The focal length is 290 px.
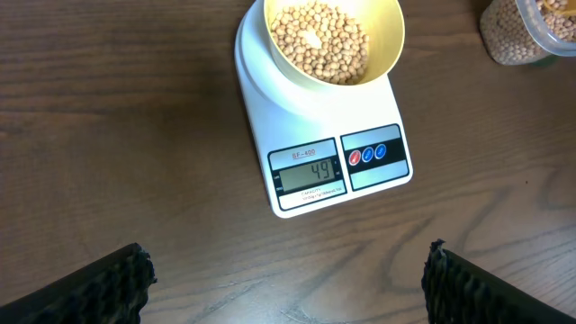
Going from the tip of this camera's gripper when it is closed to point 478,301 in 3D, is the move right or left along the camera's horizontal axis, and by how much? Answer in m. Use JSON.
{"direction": "right", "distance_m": 0.049}

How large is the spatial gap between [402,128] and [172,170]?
0.228 m

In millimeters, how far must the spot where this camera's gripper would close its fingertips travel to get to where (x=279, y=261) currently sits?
184

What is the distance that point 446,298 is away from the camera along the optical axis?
87mm

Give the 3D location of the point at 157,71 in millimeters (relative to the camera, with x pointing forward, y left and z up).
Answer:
(274, 125, 86)

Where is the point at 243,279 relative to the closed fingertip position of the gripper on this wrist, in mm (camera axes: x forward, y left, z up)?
(164, 41, -70)

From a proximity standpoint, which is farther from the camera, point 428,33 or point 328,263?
point 428,33

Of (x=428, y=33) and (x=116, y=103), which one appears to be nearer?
(x=116, y=103)

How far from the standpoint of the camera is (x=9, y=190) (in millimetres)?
231

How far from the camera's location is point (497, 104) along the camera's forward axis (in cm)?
36.1

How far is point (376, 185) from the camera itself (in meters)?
0.288

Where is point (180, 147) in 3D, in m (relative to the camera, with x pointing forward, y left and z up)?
(0.267, 0.101, 0.014)

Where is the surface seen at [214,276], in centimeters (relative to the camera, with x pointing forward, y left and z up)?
(25.5, 6.6, -10.0)

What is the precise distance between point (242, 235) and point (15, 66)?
0.243 metres

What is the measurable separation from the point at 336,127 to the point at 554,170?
0.305m

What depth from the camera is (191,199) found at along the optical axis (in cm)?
26.1

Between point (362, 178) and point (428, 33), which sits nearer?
point (362, 178)

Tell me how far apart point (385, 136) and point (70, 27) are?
31.2 cm

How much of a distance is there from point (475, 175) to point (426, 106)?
9.8 centimetres

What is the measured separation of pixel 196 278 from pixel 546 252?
0.393 meters

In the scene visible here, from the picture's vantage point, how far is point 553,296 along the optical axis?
0.333m

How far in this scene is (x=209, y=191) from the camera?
0.872 ft

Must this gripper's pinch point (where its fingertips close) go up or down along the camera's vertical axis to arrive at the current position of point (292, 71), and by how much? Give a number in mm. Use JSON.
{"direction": "up", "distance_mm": 103}

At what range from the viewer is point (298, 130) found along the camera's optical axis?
271 mm

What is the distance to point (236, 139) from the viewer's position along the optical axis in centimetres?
28.0
